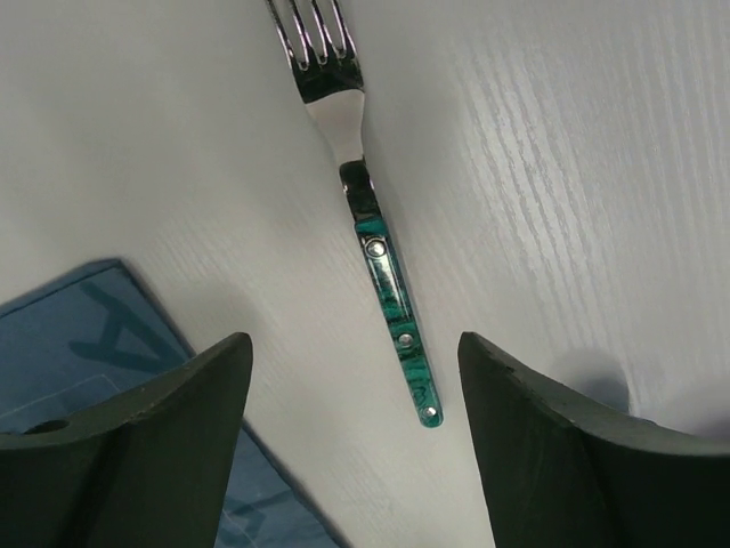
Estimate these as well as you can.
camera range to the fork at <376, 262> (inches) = 7.2
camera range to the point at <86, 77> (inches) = 6.4
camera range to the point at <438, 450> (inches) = 9.5
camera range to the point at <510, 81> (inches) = 6.1
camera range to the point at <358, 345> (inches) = 8.3
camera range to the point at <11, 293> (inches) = 8.2
